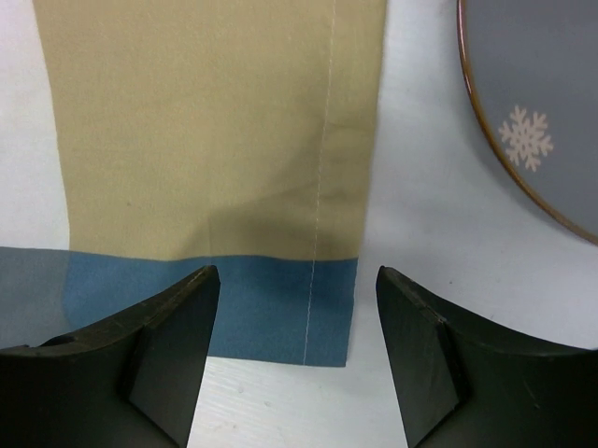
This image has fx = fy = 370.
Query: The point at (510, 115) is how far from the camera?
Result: roughly 14.2 cm
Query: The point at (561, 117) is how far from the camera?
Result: roughly 14.5 cm
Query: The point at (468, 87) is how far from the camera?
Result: roughly 13.7 cm
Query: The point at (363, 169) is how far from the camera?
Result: roughly 16.9 cm
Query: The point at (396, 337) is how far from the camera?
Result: roughly 11.8 cm
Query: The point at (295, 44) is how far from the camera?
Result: roughly 15.6 cm
